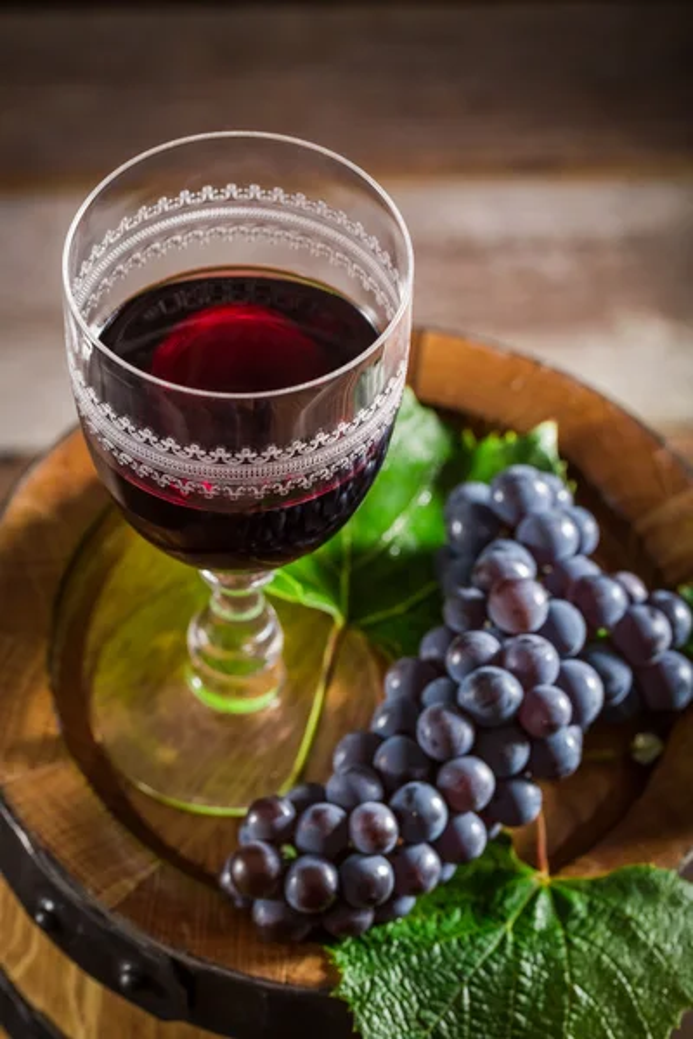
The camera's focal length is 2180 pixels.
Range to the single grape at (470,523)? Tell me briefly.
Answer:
It's about 501 millimeters away.
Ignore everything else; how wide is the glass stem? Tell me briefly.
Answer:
About 22 millimeters, judging by the image.
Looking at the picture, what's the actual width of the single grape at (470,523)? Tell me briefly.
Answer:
I'd estimate 14 millimeters.
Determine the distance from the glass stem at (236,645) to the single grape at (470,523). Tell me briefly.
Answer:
It comes to 62 millimeters.
